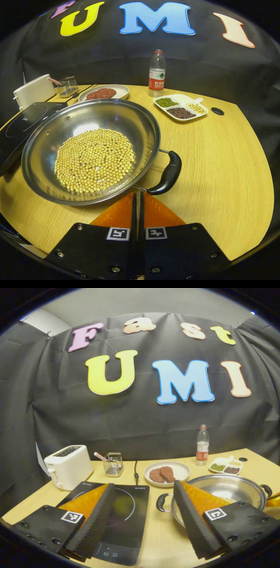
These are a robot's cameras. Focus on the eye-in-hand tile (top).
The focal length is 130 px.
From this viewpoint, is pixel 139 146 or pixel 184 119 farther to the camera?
pixel 184 119

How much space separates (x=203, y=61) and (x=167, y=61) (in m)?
0.161

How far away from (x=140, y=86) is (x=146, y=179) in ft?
1.686

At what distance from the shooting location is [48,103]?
0.352 metres

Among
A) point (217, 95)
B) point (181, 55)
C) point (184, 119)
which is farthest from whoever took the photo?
point (217, 95)

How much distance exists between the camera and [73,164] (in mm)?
214

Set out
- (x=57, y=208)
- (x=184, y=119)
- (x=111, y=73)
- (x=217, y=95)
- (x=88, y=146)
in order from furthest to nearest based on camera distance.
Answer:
(x=111, y=73) → (x=217, y=95) → (x=184, y=119) → (x=88, y=146) → (x=57, y=208)

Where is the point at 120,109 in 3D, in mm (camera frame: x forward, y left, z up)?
(276, 44, 80)

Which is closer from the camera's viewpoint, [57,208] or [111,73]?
[57,208]

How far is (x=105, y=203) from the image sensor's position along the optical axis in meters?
0.171

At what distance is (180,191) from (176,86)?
51.1 cm

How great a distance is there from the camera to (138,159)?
0.717ft

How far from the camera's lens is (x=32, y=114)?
30.4 cm

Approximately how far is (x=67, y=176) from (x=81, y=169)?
33 mm

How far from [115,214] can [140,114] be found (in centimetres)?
20.8

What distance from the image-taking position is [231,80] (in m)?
0.378

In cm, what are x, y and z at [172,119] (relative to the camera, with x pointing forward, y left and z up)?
(35.2, -9.5, 6.7)

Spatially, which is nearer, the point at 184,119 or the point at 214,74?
the point at 184,119

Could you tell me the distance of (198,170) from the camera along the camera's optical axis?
0.722 ft

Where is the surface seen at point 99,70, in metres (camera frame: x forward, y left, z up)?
(0.546, 0.214, 0.421)

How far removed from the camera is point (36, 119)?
280 millimetres

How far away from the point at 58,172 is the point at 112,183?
11.4 centimetres

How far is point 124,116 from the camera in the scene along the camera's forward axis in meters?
0.273
